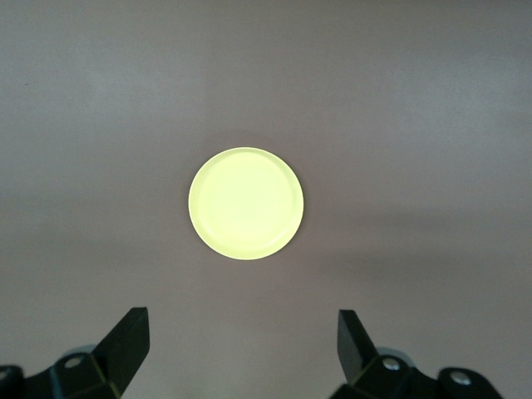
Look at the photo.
[request] Determine the physical width of the yellow plate.
A: 3 inches B: 7 inches C: 2 inches D: 15 inches
[reply] B
[request] Compute the depth of the yellow plate in camera coordinates.
A: 21 inches B: 14 inches
[reply] A
